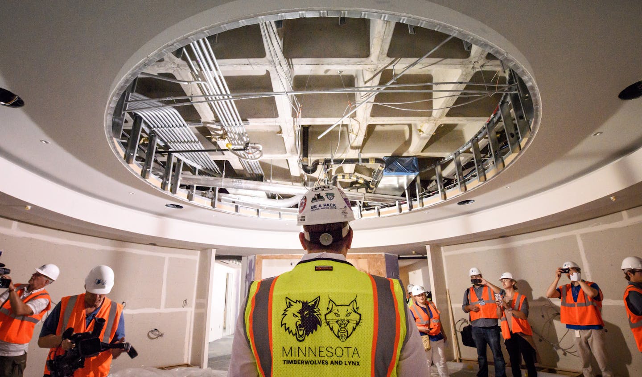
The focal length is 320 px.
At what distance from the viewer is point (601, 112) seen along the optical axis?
247 centimetres

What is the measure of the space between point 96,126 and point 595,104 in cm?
381

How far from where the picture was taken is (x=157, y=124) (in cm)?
318

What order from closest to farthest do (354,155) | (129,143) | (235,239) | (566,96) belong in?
(566,96) < (129,143) < (354,155) < (235,239)

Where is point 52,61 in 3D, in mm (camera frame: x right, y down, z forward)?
(-1551, -737, 1826)

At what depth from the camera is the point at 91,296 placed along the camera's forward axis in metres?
2.46

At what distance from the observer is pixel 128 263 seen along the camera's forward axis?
18.9 feet

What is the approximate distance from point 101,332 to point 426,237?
516cm

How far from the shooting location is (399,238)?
625 cm

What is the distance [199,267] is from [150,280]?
101cm

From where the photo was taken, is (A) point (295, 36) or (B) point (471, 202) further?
(B) point (471, 202)

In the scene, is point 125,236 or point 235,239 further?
point 235,239

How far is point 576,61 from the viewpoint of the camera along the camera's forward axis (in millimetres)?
1920

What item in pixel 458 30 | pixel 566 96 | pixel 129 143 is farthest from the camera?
pixel 129 143

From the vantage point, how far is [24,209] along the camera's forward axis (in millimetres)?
3730

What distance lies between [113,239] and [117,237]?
0.71 ft

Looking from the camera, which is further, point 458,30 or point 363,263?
point 363,263

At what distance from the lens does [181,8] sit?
1.61m

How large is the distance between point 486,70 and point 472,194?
5.88ft

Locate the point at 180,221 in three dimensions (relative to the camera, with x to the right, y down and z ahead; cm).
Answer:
(-250, 59, 561)

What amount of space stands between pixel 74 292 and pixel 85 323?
329cm

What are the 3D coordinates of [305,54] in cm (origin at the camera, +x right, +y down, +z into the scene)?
(-13, -112, 265)

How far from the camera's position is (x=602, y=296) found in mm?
4348
